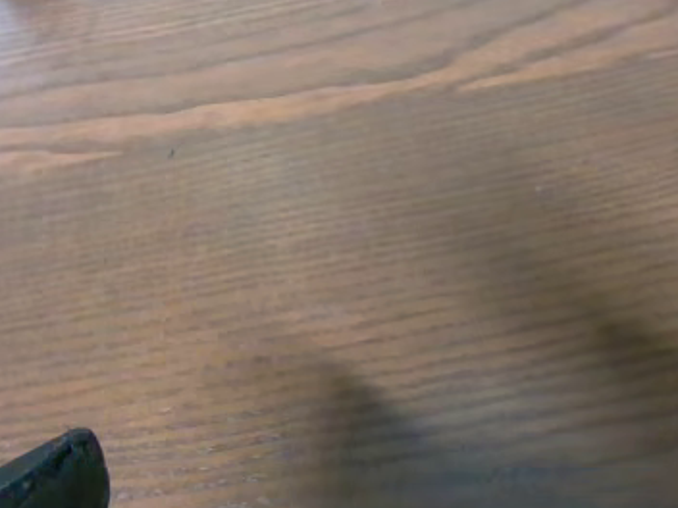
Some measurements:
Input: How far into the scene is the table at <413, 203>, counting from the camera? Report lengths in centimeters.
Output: About 21.9 centimeters.
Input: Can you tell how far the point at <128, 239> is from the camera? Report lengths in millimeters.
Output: 236 millimeters or so.
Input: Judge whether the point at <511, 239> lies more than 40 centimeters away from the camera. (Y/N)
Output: N
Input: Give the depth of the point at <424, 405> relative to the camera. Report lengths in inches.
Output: About 6.9 inches from the camera.
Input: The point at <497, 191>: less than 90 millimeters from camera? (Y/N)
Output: N
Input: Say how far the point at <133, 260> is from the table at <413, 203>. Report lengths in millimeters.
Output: roughly 101 millimeters
